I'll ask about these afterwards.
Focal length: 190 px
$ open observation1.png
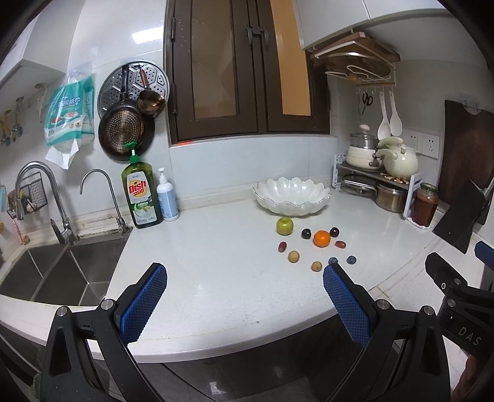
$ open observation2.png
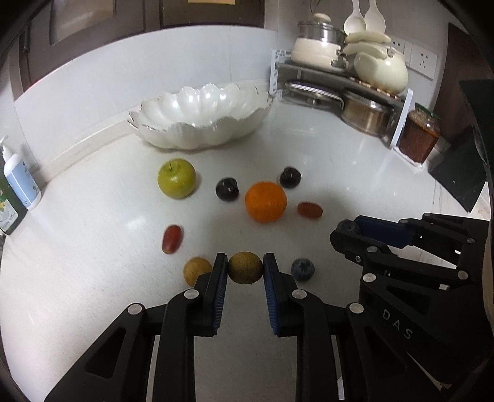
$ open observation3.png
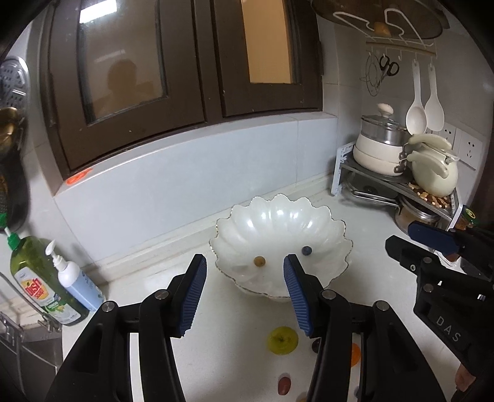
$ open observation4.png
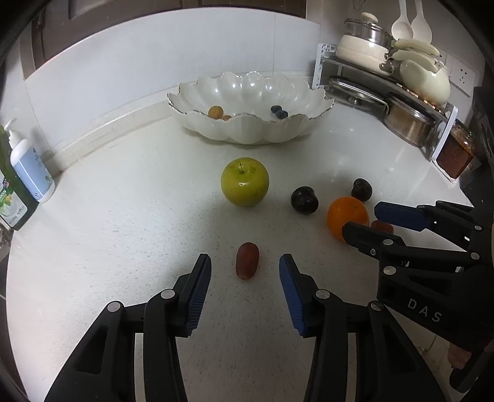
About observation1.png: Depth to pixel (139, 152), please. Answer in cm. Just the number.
58.8
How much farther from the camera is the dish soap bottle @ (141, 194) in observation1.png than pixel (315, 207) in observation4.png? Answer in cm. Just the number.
37.5
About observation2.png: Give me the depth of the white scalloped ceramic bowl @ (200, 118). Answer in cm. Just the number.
39.9
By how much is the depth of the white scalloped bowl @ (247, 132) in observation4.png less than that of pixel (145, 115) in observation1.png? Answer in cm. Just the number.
30.2
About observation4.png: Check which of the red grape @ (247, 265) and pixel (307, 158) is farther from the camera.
pixel (307, 158)
